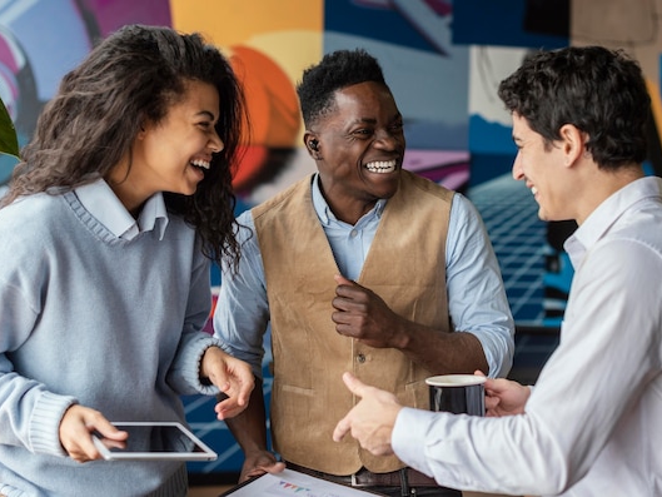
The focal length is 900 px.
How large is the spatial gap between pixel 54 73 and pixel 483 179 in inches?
89.4

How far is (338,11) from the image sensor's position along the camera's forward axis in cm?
461

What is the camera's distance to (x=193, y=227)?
1.89 m

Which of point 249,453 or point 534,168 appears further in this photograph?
point 249,453

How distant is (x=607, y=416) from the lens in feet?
4.27

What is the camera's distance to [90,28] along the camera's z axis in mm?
4500

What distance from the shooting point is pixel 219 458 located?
4631 mm

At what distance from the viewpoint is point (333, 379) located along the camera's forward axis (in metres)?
2.15

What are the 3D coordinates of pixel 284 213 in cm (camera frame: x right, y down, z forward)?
(-12, -9, 227)

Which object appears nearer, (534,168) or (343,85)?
(534,168)

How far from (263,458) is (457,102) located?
3074mm

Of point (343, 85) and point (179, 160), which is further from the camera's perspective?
point (343, 85)

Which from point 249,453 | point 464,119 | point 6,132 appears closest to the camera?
point 6,132

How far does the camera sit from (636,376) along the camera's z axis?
1.31 meters

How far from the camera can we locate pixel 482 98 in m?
4.73

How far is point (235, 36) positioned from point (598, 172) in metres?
3.31

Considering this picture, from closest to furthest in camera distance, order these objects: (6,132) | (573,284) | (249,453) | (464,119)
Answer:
(6,132), (573,284), (249,453), (464,119)

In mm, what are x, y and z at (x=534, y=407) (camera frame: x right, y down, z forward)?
(302, 235, 1321)

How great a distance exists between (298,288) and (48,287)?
0.73 m

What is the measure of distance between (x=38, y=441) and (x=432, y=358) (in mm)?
910

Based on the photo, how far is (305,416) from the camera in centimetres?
218

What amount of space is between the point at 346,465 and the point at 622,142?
3.46ft

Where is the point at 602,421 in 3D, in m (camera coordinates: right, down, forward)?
(0.40, 0.25, 1.30)
